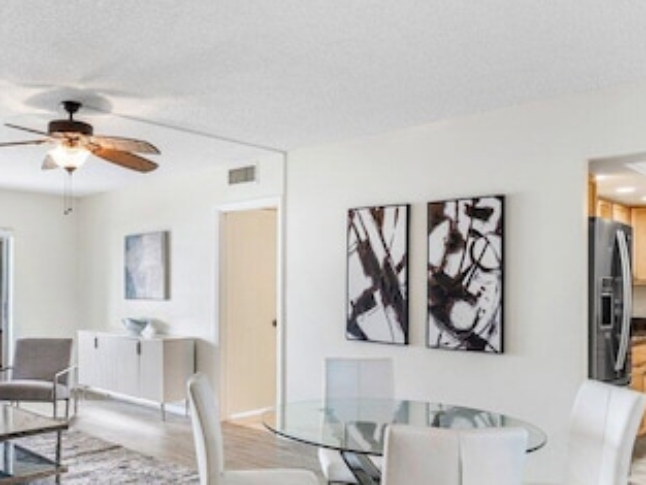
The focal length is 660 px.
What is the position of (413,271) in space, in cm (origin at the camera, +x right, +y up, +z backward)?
(61, -22, -490)

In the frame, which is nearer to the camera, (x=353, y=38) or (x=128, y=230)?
(x=353, y=38)

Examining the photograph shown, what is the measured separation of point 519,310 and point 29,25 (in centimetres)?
333

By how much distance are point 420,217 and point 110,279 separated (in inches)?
162

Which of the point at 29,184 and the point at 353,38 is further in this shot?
the point at 29,184

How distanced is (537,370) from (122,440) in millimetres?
3192

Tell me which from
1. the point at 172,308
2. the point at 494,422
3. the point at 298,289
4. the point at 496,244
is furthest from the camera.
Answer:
the point at 172,308

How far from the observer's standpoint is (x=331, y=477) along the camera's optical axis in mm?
3112

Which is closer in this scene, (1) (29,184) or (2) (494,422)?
(2) (494,422)

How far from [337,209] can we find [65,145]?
7.71 ft

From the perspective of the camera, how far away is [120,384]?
6487 mm

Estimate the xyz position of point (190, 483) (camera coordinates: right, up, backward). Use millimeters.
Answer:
(-866, -1590, -4139)

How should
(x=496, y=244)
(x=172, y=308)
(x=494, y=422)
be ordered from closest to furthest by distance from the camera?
(x=494, y=422) < (x=496, y=244) < (x=172, y=308)

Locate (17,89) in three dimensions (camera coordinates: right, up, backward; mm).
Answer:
(-1795, 907, -3652)

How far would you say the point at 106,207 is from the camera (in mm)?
7561

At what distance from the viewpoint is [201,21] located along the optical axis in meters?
2.94

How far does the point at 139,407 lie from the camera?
21.8ft

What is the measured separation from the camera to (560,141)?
440 cm

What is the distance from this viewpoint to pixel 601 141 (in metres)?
4.26

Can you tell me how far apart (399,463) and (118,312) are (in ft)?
19.3

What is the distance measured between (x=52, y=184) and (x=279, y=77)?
4.19 m

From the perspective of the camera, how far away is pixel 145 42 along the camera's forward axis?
3119 millimetres

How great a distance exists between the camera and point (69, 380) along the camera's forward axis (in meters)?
6.15
